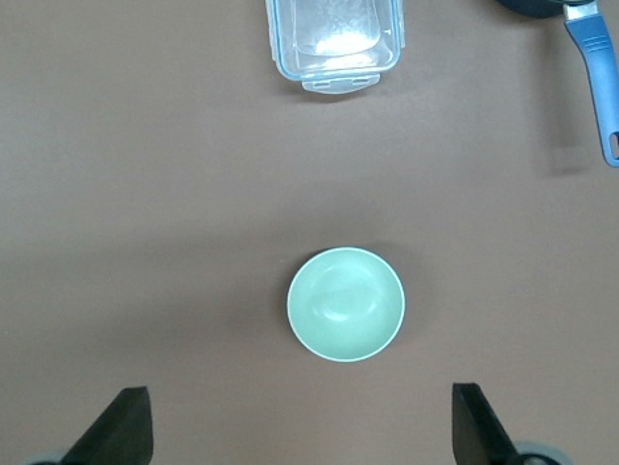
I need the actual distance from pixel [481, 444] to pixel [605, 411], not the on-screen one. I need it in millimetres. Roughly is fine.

657

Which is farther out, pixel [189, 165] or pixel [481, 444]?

pixel [189, 165]

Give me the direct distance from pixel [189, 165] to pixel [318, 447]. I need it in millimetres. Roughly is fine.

392

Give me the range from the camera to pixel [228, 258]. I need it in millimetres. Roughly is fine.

634

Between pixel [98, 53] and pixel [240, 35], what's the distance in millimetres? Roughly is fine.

169

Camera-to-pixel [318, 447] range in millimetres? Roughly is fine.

668

